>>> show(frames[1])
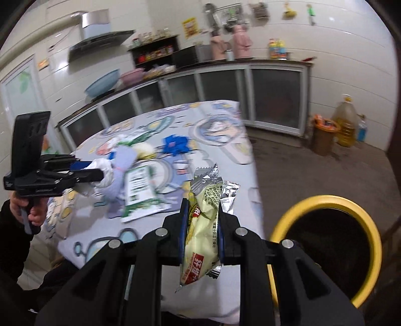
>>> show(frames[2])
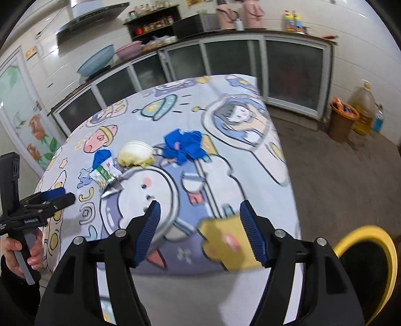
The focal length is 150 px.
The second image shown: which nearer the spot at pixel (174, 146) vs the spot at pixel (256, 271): The spot at pixel (256, 271).
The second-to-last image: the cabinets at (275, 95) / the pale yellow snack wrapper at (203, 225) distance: 130.1cm.
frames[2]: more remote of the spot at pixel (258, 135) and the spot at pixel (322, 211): The spot at pixel (322, 211).
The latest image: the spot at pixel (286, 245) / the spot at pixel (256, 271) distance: 10.6cm.
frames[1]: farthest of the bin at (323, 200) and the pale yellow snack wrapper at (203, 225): The bin.
